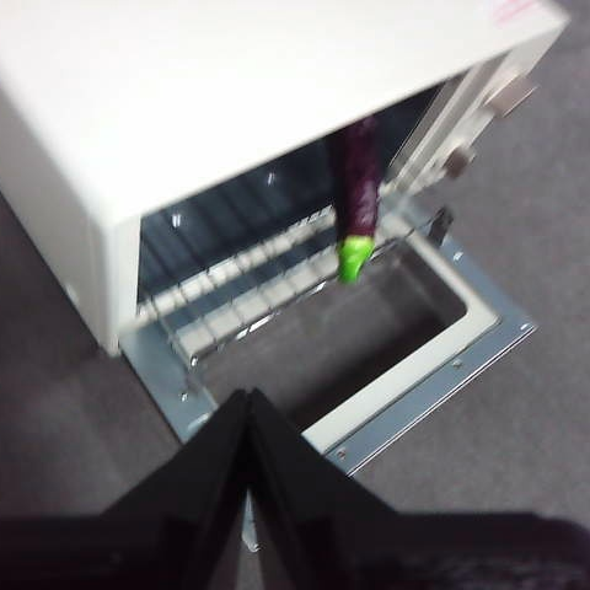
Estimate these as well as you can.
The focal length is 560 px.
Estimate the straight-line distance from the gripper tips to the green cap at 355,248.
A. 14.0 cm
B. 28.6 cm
B
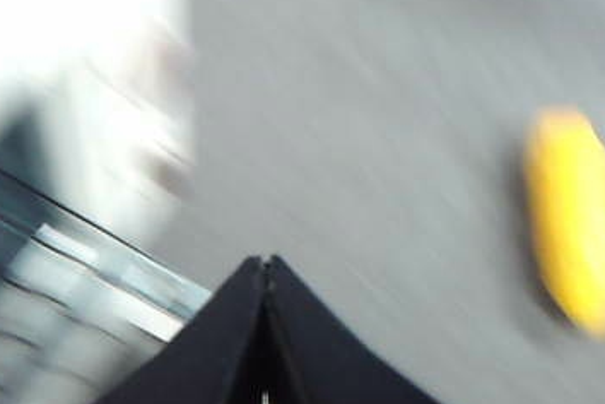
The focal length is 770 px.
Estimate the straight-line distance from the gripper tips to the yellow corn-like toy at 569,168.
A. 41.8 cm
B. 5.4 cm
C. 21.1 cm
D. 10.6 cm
A
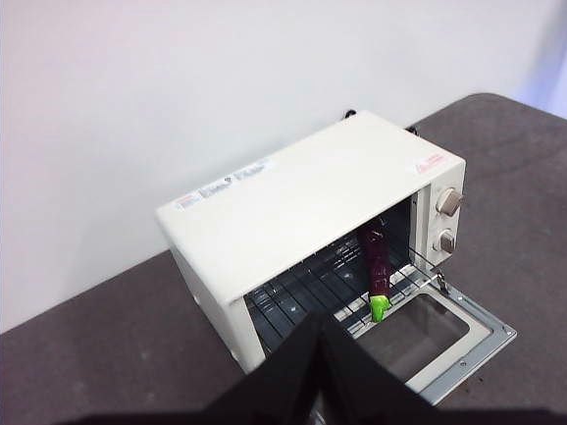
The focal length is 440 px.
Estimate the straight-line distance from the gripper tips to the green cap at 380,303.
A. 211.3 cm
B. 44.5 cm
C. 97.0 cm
B
